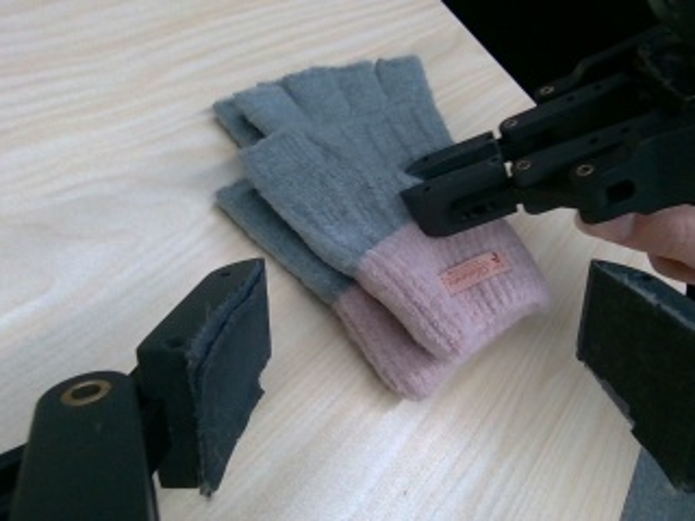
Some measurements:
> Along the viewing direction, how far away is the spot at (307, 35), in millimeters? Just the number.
275
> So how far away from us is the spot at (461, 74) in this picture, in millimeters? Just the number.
330
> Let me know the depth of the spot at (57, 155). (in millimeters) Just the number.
181
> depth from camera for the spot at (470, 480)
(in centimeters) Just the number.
18.8
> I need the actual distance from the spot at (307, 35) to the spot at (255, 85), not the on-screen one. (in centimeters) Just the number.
6.0
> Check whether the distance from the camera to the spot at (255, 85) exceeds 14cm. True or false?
True.
